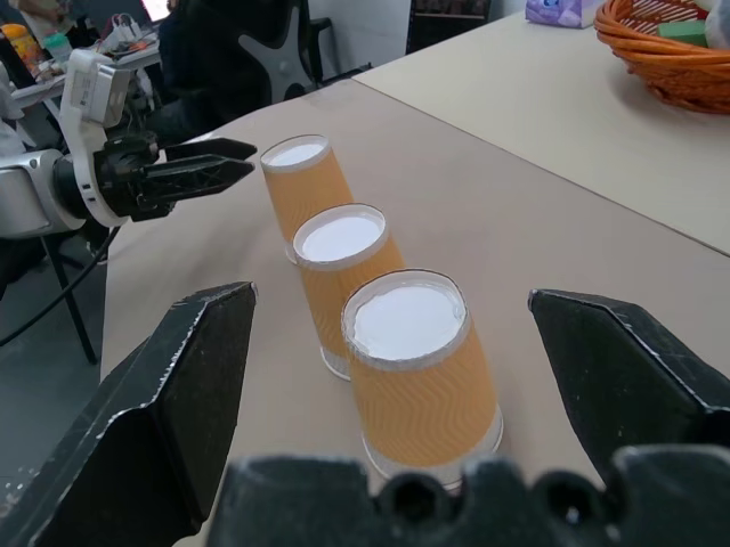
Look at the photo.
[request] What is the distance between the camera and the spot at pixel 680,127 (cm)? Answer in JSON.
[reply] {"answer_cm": 39.6}
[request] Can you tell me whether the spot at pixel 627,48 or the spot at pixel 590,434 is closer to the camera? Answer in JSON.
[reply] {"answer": "spot at pixel 590,434"}
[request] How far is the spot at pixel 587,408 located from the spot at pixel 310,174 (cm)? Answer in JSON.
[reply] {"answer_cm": 27.8}
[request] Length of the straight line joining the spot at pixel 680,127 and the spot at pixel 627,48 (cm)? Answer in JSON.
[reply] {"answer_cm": 9.5}
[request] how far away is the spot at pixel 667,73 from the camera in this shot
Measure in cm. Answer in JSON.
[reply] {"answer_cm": 40.8}
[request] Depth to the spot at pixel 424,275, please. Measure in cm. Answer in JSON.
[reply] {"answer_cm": 19.4}
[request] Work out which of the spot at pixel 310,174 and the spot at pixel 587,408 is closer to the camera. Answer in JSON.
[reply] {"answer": "spot at pixel 587,408"}
